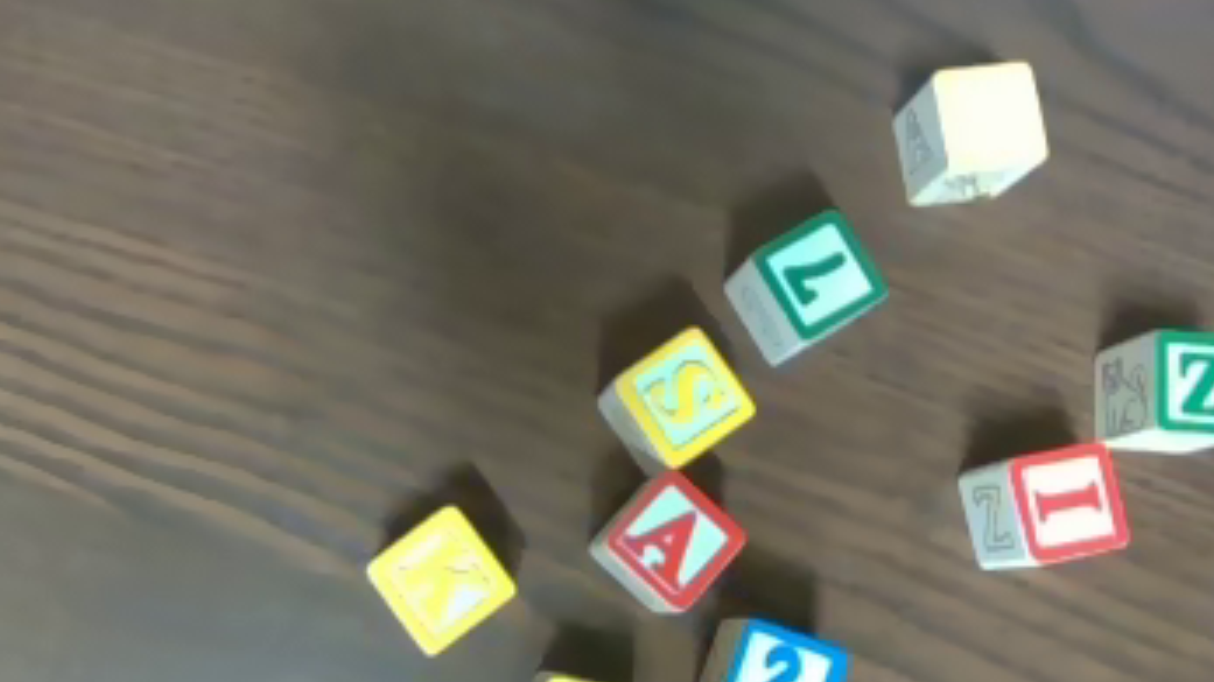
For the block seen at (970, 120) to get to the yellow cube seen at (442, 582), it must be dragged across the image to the left.
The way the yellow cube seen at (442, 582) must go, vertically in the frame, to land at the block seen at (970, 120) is up.
